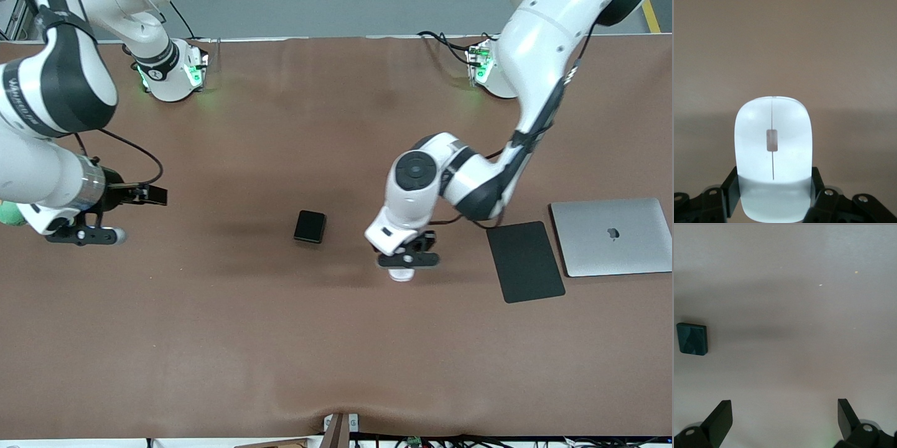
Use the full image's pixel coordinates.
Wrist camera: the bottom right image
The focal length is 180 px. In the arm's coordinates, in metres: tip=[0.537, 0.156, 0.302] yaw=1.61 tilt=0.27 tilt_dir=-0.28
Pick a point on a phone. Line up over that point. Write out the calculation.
Phone: pixel (693, 339)
Spot straight below the gripper: (801, 316)
Error right in the image ≈ -0.282 m
Error up in the image ≈ -0.058 m
Image right, in the arm's axes = (cos(yaw), sin(yaw)) = (cos(1.61), sin(1.61)) = (-0.039, 0.999)
Image up, in the arm's axes = (-sin(yaw), cos(yaw)) = (-0.999, -0.039)
Move = error right × image right + error up × image up = -0.282 × (-0.039, 0.999) + (-0.058) × (-0.999, -0.039) = (0.069, -0.279) m
Target = tip + move = (0.537, 0.156) + (0.069, -0.279) = (0.606, -0.123) m
Length of the move = √(0.069² + (-0.279)²) = 0.287 m
Already lined up (within 0.02 m)? 0.287 ≥ 0.02, so no
